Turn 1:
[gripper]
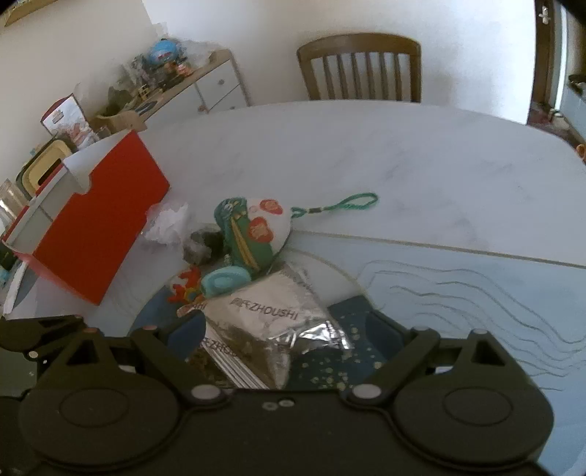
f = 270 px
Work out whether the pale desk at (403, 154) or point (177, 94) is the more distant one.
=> Point (177, 94).
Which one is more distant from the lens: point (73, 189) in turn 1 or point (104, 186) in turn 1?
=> Point (73, 189) in turn 1.
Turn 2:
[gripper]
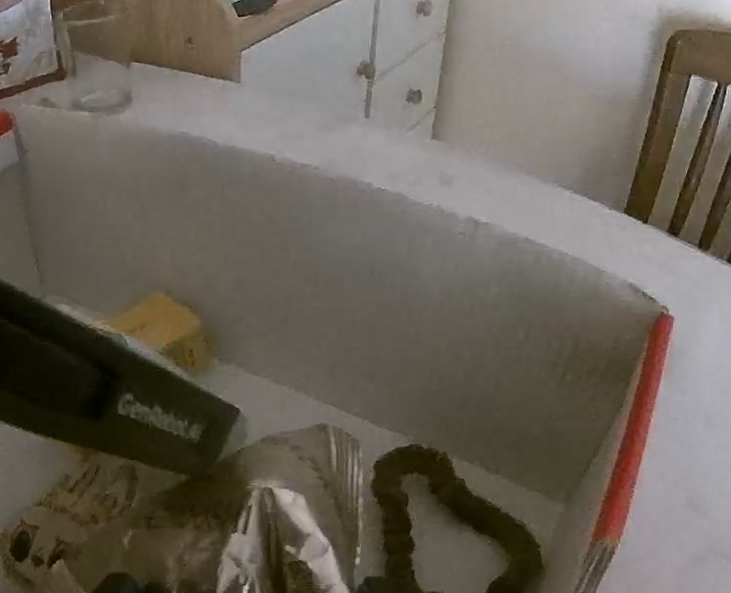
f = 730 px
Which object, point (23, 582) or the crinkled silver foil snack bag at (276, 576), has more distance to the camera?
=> Point (23, 582).
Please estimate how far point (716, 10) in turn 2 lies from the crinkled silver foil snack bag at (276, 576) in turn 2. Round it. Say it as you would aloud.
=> Forty-one inches.
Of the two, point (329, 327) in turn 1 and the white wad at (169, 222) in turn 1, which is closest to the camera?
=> Point (329, 327) in turn 1.
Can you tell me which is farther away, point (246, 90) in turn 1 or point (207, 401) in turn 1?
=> Point (246, 90) in turn 1.
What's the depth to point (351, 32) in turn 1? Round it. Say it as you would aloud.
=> Thirty inches.
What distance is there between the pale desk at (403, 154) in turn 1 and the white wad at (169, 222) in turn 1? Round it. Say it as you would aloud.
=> Eleven inches.
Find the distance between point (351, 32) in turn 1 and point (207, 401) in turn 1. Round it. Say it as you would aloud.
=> Forty-four inches.
